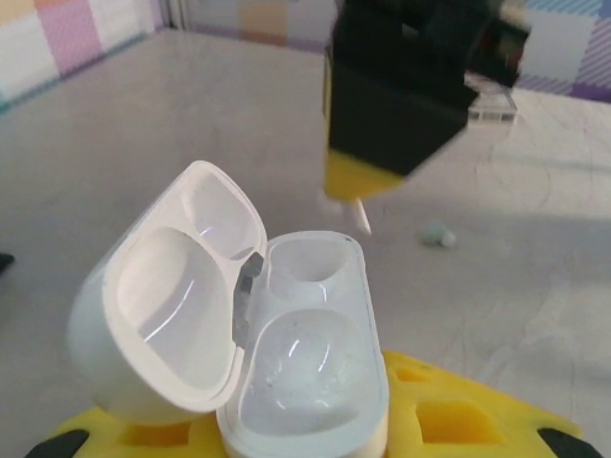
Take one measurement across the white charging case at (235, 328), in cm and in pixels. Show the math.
Physical size ≈ 3.8 cm
Endpoints: (106, 258), (387, 410)
Size in pixels = √((387 - 106)² + (410 - 258)²) = 319 px
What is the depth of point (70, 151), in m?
0.495
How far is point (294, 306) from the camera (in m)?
0.078
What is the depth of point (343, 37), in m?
0.181
